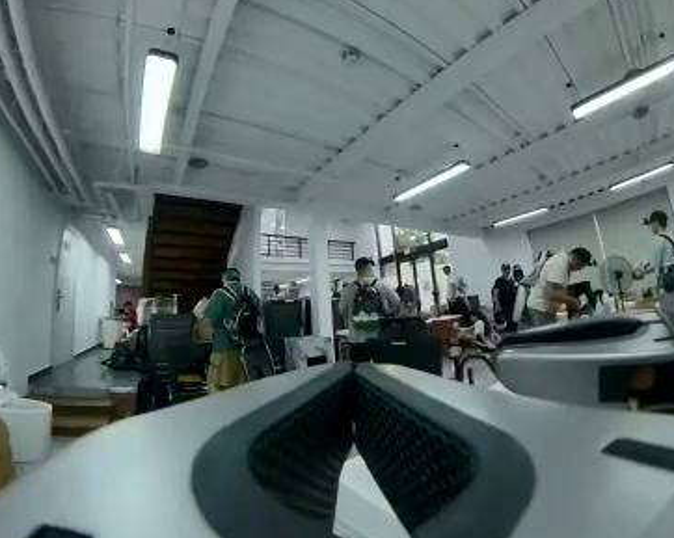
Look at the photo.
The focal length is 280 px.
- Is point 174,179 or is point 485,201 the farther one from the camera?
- point 485,201
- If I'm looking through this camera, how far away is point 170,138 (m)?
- 2.40 metres
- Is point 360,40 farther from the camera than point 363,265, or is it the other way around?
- point 363,265
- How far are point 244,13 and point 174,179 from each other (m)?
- 2.38 metres
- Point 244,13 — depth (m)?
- 1.25 metres
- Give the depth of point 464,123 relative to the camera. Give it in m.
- 2.51 metres
